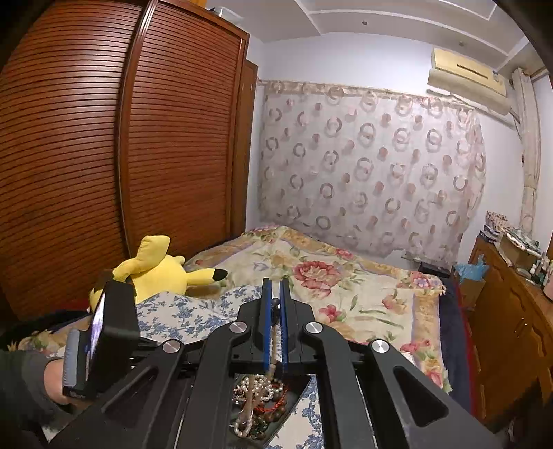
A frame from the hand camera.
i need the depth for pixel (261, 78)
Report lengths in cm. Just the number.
195.0
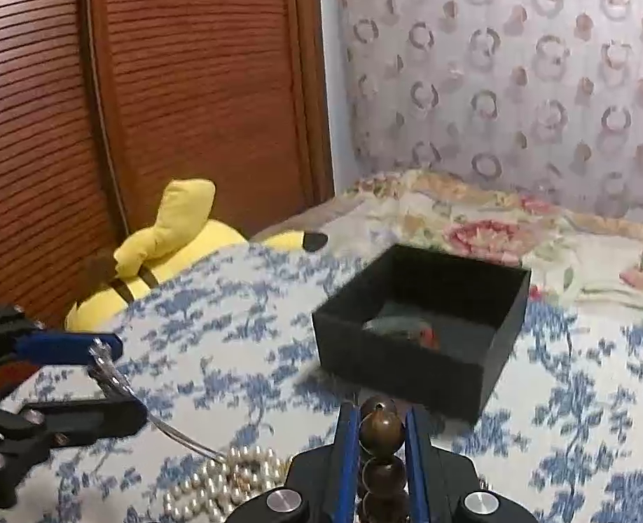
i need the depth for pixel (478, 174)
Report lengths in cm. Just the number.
211.2
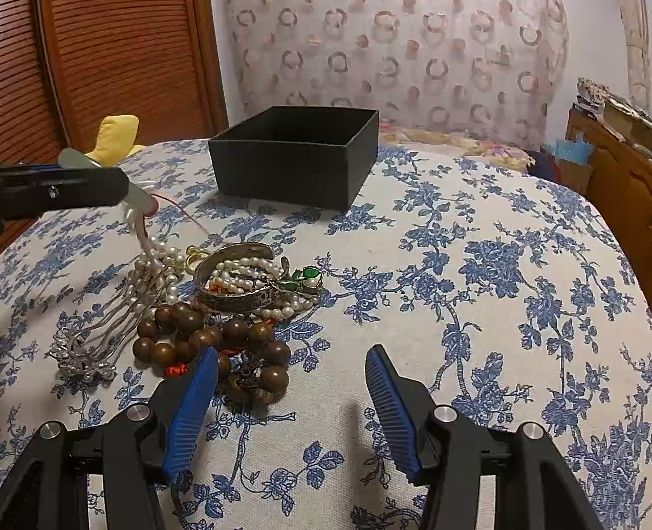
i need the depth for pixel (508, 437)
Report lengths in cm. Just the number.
6.8
